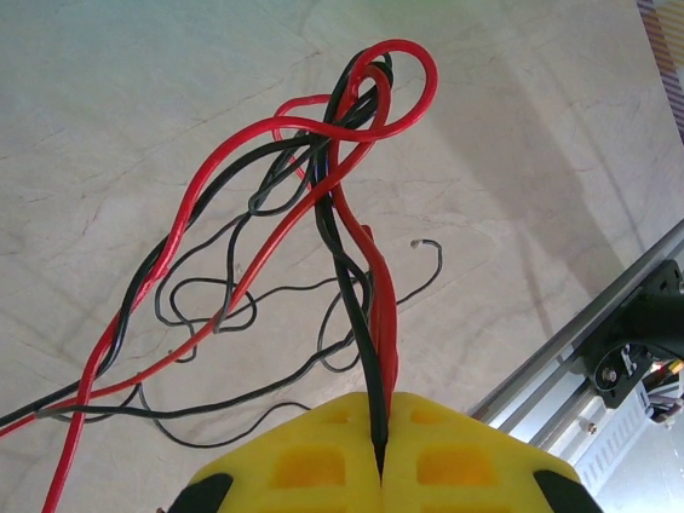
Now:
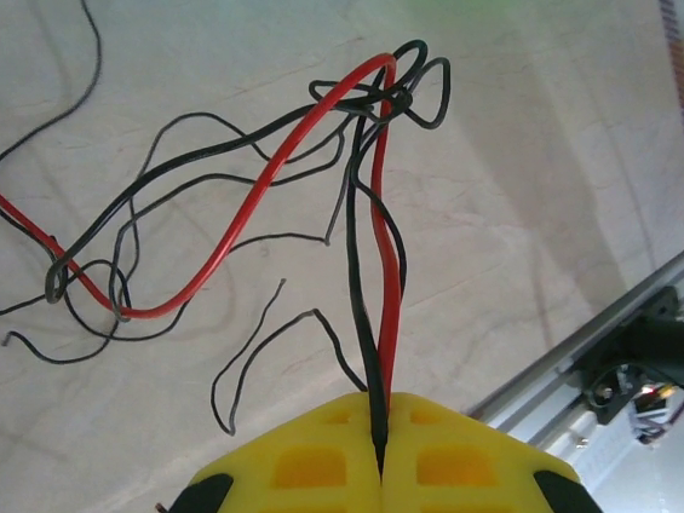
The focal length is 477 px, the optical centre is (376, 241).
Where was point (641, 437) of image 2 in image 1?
[654, 415]
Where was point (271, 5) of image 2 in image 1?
[222, 32]
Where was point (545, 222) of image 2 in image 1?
[530, 211]
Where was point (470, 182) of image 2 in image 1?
[447, 181]
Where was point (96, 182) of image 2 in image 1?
[62, 231]
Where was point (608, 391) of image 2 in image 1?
[613, 374]
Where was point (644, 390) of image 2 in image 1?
[653, 367]
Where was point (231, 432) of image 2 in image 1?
hidden
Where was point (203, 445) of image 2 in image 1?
hidden
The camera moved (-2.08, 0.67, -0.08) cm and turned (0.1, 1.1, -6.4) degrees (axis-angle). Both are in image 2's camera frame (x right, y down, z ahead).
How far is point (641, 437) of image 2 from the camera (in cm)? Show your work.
Match in image 1: (654, 415)
Lens distortion: small
Without the rotation = (654, 415) rotated by (-0.1, -1.1, 6.4) degrees = (621, 443)
Parallax in x = 621 - 641 = -20 px
Pixels from centre = 621 - 376 = 245 px
Depth = (focal length * move right - pixels from centre * move ahead) / parallax = (477 * (-2.08) - 245 * (-0.08)) / (-20) = (-992.16 - (-19.6)) / (-20) = -972.56 / (-20) = 48.6 cm
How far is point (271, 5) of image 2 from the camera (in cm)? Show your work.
Match in image 1: (222, 32)
Lens distortion: small
Without the rotation = (222, 32) rotated by (-0.1, -1.1, 6.4) degrees = (236, 15)
Parallax in x = 236 - 271 = -35 px
Pixels from centre = 236 - 376 = -140 px
Depth = (focal length * move right - pixels from centre * move ahead) / parallax = (477 * (-2.08) - (-140) * (-0.08)) / (-35) = (-992.16 - 11.2) / (-35) = -1003.36 / (-35) = 28.7 cm
